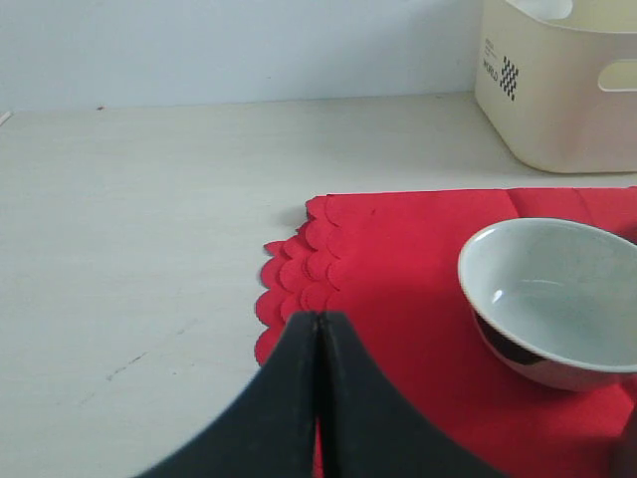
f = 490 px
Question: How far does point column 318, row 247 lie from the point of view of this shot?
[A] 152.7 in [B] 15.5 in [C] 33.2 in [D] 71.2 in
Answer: B

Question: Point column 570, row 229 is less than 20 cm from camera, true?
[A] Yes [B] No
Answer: B

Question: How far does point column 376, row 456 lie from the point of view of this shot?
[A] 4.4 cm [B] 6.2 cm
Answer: B

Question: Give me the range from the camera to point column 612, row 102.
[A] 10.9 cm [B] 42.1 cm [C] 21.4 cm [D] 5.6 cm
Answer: B

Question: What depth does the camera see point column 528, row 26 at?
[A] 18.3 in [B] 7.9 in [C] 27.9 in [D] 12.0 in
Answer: A

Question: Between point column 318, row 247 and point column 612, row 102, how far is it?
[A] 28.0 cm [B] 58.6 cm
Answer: A

